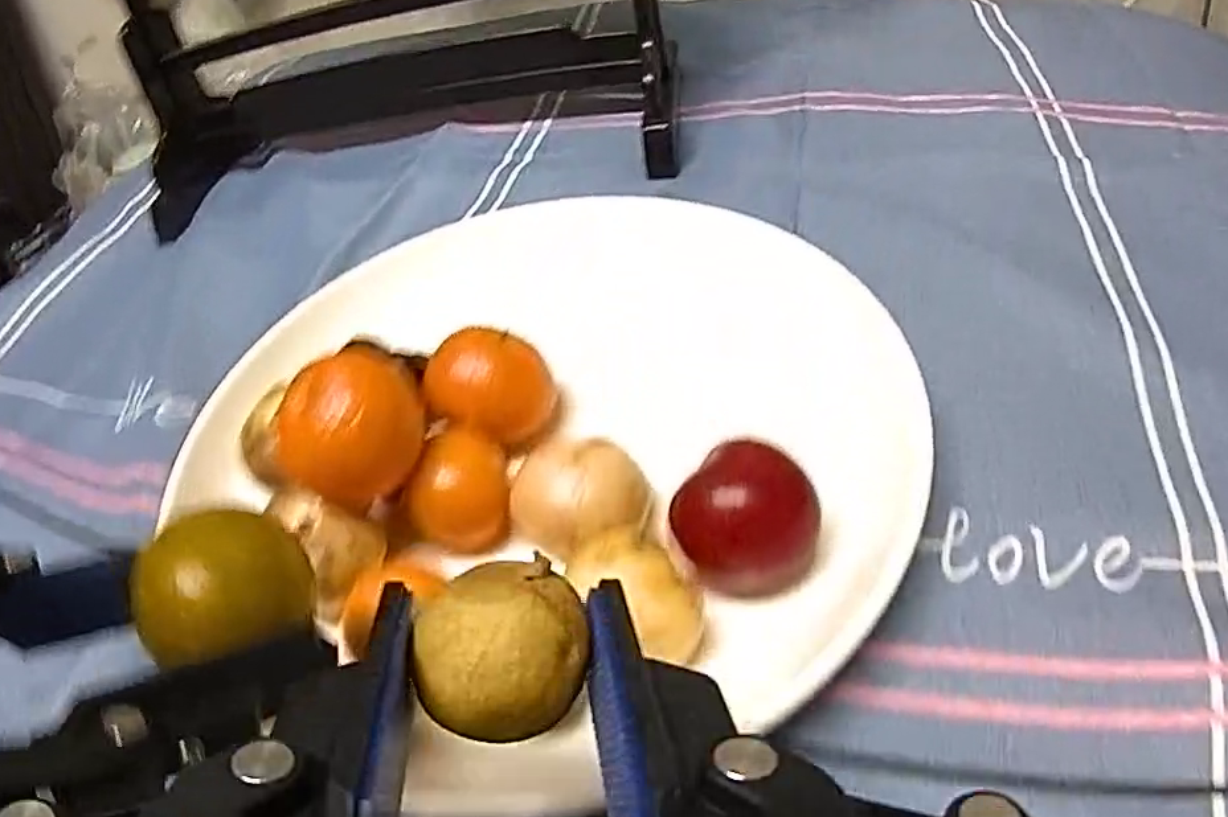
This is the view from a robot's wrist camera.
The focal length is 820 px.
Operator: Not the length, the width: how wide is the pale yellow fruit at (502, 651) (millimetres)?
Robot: 23
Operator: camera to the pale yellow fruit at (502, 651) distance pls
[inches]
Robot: 4.1
